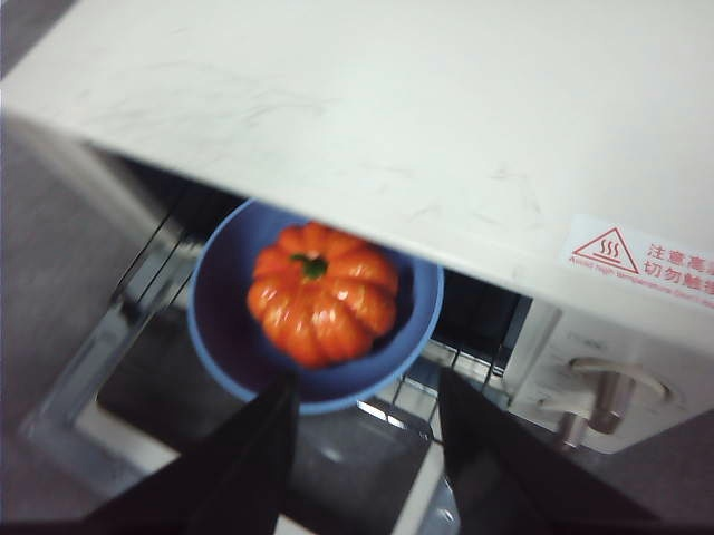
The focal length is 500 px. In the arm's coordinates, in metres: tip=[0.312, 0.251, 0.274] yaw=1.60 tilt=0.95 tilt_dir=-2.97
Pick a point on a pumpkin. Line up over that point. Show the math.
Pumpkin: at (325, 291)
Going straight down, the gripper lands at: (429, 500)
Offset right in the image ≈ -0.040 m
Offset up in the image ≈ 0.081 m
Image right, in the arm's axes = (cos(yaw), sin(yaw)) = (cos(1.60), sin(1.60)) = (-0.029, 1.000)
Image up, in the arm's axes = (-sin(yaw), cos(yaw)) = (-1.000, -0.029)
Move = offset right · image right + offset up · image up = -0.040 · (-0.029, 1.000) + 0.081 · (-1.000, -0.029) = (-0.080, -0.042) m
Goal = tip + move = (0.312, 0.251) + (-0.080, -0.042) = (0.232, 0.209) m
Distance to move = √((-0.080)² + (-0.042)²) = 0.090 m
Lined up already (within 0.02 m)? 0.090 ≥ 0.02, so no
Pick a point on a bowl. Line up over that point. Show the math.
Bowl: at (222, 336)
Going straight down, the gripper lands at: (429, 500)
Offset right in the image ≈ -0.099 m
Offset up in the image ≈ 0.069 m
Image right, in the arm's axes = (cos(yaw), sin(yaw)) = (cos(1.60), sin(1.60)) = (-0.029, 1.000)
Image up, in the arm's axes = (-sin(yaw), cos(yaw)) = (-1.000, -0.029)
Move = offset right · image right + offset up · image up = -0.099 · (-0.029, 1.000) + 0.069 · (-1.000, -0.029) = (-0.066, -0.101) m
Goal = tip + move = (0.312, 0.251) + (-0.066, -0.101) = (0.246, 0.150) m
Distance to move = √((-0.066)² + (-0.101)²) = 0.121 m
Lined up already (within 0.02 m)? 0.121 ≥ 0.02, so no
